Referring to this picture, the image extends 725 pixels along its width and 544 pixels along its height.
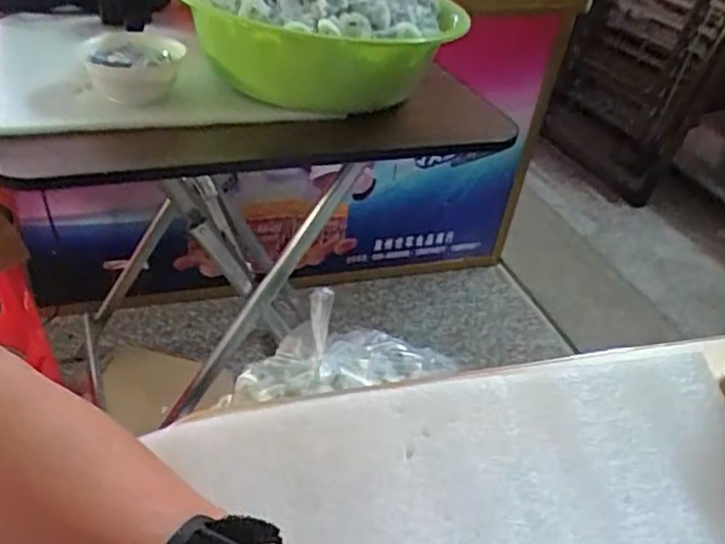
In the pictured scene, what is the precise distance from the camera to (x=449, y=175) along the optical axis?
1.510m

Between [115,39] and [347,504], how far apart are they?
0.673 m

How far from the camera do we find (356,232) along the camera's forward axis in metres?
1.580

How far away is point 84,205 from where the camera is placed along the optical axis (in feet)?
4.401

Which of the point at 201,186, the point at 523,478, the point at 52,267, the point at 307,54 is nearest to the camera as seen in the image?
the point at 523,478

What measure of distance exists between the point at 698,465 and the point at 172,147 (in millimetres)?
564

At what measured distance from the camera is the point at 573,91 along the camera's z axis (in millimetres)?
2173

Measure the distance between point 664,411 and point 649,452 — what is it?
0.030 m

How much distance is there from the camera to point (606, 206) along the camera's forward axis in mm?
2074

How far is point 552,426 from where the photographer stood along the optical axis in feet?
1.246

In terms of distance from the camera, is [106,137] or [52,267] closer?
[106,137]

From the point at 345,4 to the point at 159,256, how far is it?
2.866 ft

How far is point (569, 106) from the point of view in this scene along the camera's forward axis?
224.4cm

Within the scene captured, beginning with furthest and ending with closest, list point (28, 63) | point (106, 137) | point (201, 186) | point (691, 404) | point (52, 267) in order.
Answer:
point (52, 267)
point (201, 186)
point (28, 63)
point (106, 137)
point (691, 404)

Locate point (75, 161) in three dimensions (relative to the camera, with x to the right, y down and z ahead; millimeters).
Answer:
(-355, -137, 815)

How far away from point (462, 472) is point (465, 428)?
2.5 cm

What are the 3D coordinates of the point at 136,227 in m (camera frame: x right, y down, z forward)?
(-0.482, -0.094, 1.415)

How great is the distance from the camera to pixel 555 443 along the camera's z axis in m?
0.375

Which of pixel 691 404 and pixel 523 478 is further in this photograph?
pixel 691 404

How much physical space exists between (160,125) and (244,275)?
27.1 centimetres

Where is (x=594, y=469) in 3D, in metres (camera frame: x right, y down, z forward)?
(0.123, 0.105, 0.370)

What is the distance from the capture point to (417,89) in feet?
2.582

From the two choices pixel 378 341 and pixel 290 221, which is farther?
pixel 290 221
